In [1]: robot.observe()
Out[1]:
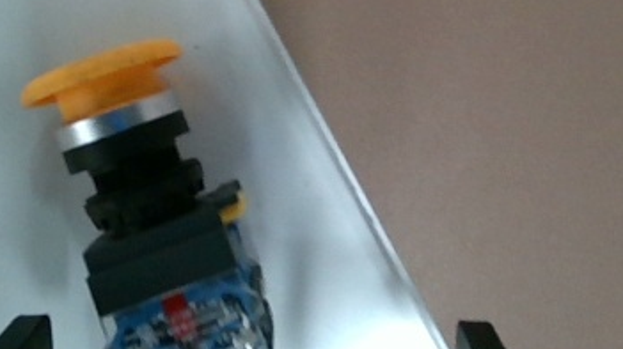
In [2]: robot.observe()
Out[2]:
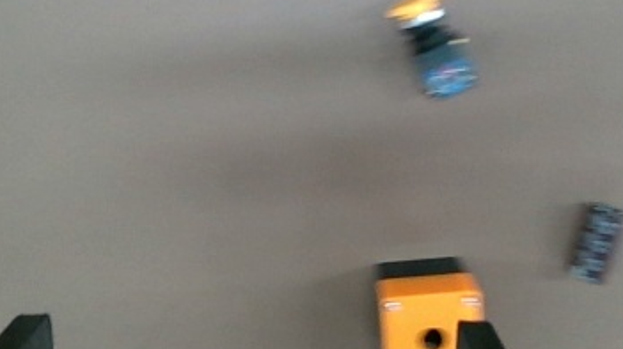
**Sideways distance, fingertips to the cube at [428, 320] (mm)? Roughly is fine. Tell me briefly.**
106 mm to the right.

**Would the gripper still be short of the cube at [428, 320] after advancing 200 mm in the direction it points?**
Yes.

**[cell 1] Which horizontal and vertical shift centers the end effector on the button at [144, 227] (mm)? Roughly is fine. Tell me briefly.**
Approximately 25 mm to the left and 30 mm up.

